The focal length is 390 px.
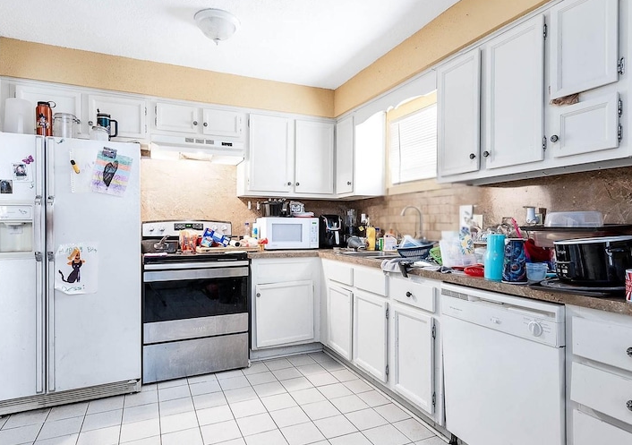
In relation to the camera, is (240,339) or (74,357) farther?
(240,339)

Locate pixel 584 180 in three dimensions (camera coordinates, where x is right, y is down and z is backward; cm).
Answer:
(136, -21, -204)

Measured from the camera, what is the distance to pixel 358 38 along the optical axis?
2.93 m

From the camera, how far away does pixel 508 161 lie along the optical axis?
2.14 meters

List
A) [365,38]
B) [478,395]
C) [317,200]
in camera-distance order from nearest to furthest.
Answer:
1. [478,395]
2. [365,38]
3. [317,200]

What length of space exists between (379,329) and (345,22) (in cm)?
207

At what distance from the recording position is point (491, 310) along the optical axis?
5.77ft

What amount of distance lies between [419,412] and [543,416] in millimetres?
913

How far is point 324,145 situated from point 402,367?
2.33 meters

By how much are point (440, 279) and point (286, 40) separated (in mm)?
2071

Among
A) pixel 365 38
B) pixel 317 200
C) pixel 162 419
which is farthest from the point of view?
pixel 317 200

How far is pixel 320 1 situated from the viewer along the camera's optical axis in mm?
2438

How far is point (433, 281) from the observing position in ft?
6.96

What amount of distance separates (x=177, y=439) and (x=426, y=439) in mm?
1344

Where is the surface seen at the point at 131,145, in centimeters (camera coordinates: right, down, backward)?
(-127, -52, -266)

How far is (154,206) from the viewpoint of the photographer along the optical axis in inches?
137

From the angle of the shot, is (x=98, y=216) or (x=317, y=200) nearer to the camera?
(x=98, y=216)

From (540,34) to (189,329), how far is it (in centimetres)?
284

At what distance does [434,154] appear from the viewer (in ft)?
10.1

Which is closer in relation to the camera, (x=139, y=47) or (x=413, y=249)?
(x=413, y=249)

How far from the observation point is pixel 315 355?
3.43 m

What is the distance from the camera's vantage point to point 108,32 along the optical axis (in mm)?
2801

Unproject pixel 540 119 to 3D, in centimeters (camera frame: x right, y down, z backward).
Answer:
(109, -50, -196)
